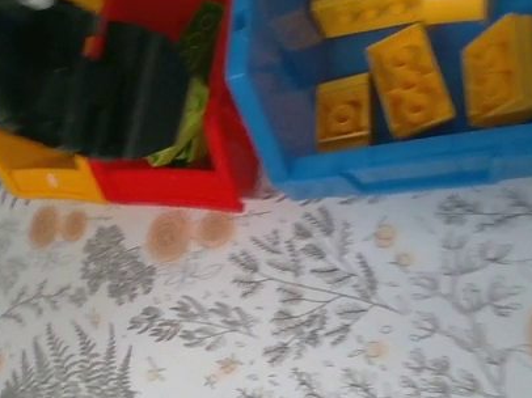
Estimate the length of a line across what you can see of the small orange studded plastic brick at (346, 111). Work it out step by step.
Real size ≈ 3.3 cm
Endpoints: (317, 111), (370, 111)
Size in pixels = 370 − 317 = 53 px
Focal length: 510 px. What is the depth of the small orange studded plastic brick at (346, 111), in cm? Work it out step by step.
Distance = focal length × real size / size in pixels = 510 × 3.3 / 53 = 31.8 cm
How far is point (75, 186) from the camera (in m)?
0.41
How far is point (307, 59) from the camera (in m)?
0.31
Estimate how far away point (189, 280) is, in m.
0.37
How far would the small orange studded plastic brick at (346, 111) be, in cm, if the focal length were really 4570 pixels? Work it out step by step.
Distance = focal length × real size / size in pixels = 4570 × 3.3 / 53 = 284.5 cm
